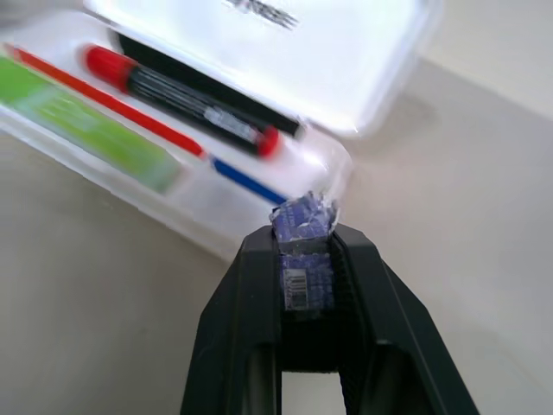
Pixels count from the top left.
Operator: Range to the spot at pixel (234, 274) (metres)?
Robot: It's roughly 0.07 m from the lens.
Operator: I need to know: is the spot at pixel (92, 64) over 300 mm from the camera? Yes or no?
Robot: No.
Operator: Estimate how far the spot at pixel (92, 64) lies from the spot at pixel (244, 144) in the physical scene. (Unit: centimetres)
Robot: 10 cm
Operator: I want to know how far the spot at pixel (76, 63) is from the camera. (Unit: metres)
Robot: Approximately 0.20 m.
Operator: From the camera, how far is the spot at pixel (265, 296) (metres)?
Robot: Close to 0.06 m.
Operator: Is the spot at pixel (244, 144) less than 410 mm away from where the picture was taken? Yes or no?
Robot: Yes.
